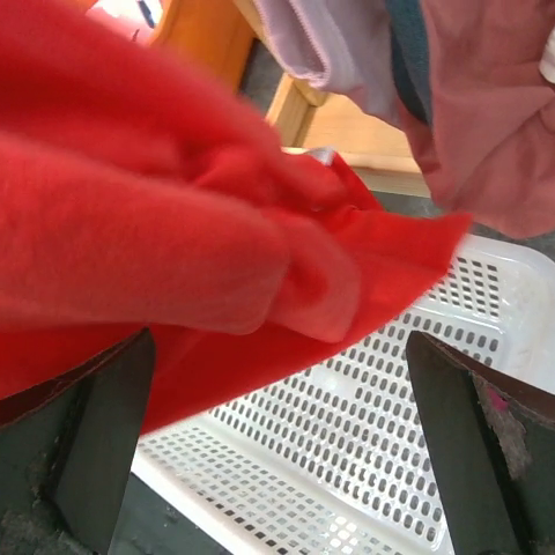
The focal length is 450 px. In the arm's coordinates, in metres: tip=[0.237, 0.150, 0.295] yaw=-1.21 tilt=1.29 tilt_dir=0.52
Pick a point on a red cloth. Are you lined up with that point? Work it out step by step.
Red cloth: at (104, 197)
Where the gripper would land if lowered vertically: (450, 410)
Offset right in the image ≈ -0.015 m
Offset up in the image ≈ 0.027 m
Image right, in the arm's axes = (cos(yaw), sin(yaw)) = (cos(-1.21), sin(-1.21)) = (0.353, -0.936)
Image up, in the arm's axes = (-sin(yaw), cos(yaw)) = (0.936, 0.353)
Move = offset right × image right + offset up × image up = -0.015 × (0.353, -0.936) + 0.027 × (0.936, 0.353) = (0.020, 0.024) m
Target = tip + move = (0.237, 0.150) + (0.020, 0.024) = (0.257, 0.174) m
Length of the move = √(0.020² + 0.024²) = 0.031 m
Lined up (within 0.02 m)? 0.031 ≥ 0.02, so no
